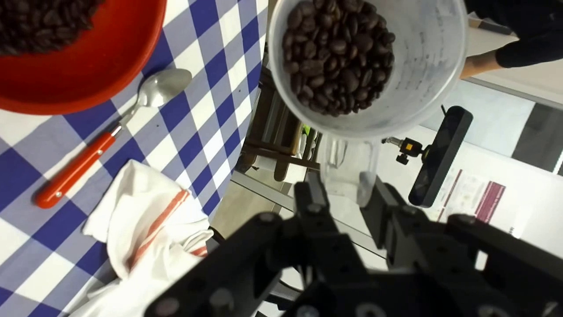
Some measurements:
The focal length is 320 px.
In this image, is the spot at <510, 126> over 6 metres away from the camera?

No.

